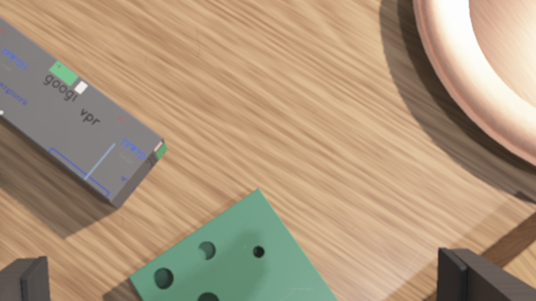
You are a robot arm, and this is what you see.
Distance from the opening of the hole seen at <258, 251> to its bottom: 10 mm
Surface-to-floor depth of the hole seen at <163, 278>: 10 mm
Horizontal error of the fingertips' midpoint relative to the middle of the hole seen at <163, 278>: 34 mm
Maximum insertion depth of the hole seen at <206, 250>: 4 mm
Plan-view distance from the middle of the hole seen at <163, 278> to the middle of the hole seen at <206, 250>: 23 mm
